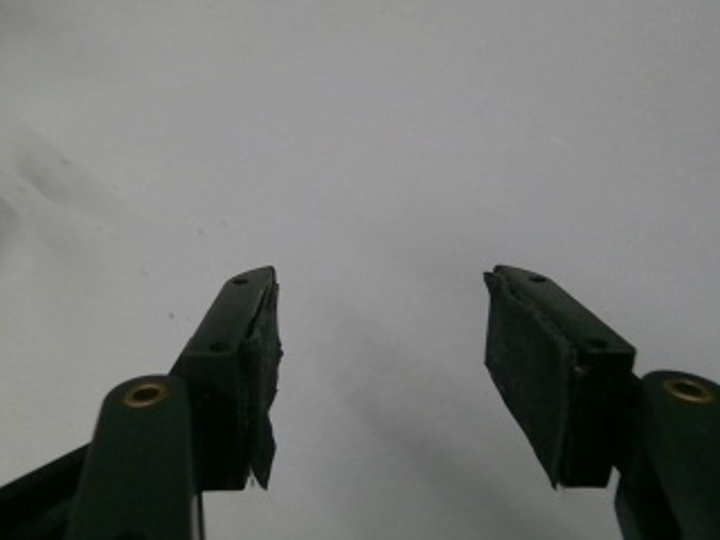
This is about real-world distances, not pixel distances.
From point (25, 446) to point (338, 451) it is 10.5 cm.
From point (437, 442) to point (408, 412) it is 1.2 cm.
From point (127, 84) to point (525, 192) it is 20.7 cm.
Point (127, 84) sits 25.2 cm from the camera.
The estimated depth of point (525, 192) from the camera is 19.1 cm.
